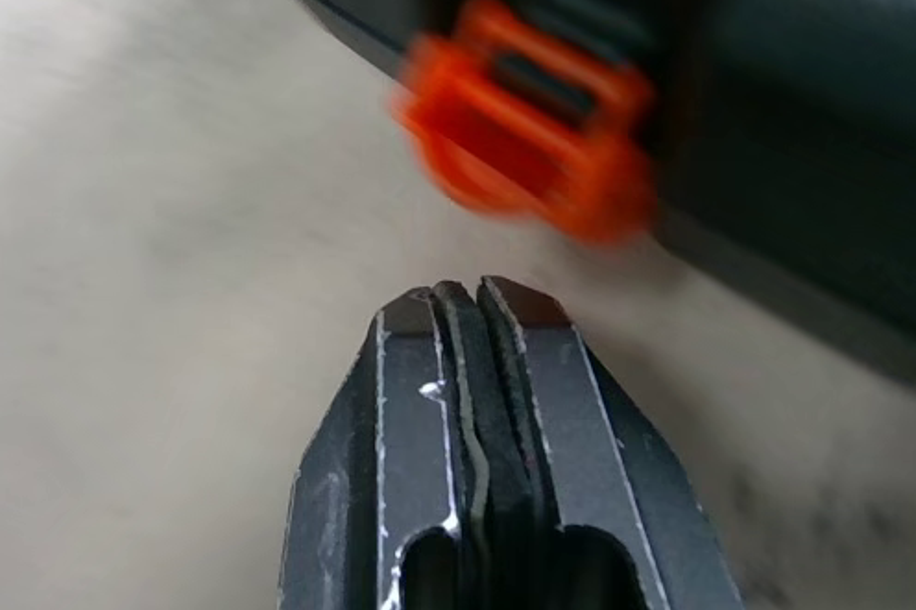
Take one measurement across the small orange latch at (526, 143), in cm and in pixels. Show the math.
Real size ≈ 2.2 cm
Edge pixels: (492, 211), (574, 49)
Size in the image = √((574 - 492)² + (211 - 49)²) = 182 px
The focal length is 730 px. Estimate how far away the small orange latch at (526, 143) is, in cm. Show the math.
Distance = focal length · real size / size in the image = 730 · 2.2 / 182 = 8.8 cm
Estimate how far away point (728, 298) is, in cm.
9.8
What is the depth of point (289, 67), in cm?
14.1
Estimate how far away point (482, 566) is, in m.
0.060
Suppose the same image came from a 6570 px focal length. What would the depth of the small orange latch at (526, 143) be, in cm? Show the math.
Distance = focal length · real size / size in the image = 6570 · 2.2 / 182 = 79.4 cm
